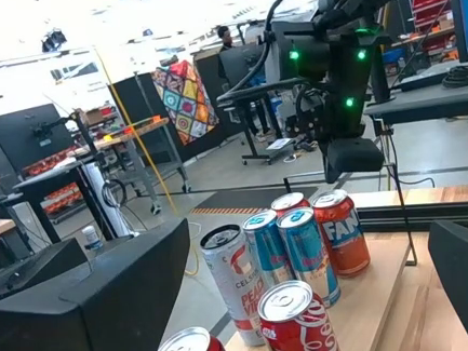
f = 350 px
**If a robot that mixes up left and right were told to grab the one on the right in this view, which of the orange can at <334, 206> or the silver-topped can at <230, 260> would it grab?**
The silver-topped can

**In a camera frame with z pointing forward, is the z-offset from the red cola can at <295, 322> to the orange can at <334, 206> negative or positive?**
Positive

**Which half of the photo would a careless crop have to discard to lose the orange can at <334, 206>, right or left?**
Right

